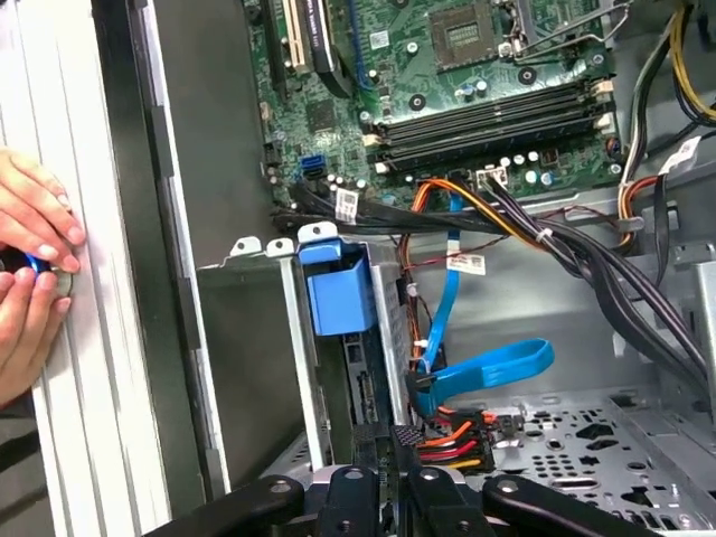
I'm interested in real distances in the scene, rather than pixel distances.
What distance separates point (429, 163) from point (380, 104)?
5.8cm

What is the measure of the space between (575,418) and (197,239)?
26.2cm

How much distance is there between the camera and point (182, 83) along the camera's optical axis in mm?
218

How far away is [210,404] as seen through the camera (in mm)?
194

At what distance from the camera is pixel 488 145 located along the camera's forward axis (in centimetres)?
28.5

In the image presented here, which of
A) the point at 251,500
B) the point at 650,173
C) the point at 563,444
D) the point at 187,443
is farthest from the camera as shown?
the point at 650,173

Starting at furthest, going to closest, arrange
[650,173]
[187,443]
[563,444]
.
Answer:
[650,173]
[563,444]
[187,443]

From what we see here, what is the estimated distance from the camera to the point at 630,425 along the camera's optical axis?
258mm

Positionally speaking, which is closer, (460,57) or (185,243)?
(185,243)

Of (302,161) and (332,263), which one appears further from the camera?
(302,161)

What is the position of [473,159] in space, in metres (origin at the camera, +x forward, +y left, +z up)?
(0.306, -0.081, 0.080)

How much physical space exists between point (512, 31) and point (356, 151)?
132 mm

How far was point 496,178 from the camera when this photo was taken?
278 mm

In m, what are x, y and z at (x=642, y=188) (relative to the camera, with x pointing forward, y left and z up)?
(0.262, -0.171, 0.052)

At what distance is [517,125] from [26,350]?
0.440 metres

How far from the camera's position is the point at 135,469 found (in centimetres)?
40.9

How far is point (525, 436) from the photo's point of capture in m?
0.277

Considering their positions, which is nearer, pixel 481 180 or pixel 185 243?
pixel 185 243

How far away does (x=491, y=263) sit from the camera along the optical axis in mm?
327

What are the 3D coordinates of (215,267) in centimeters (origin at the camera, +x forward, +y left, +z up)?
(20.3, 6.5, 0.3)

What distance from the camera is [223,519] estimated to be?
9.5cm

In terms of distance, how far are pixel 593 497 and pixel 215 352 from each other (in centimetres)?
19.6

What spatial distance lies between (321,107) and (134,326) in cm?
25.7
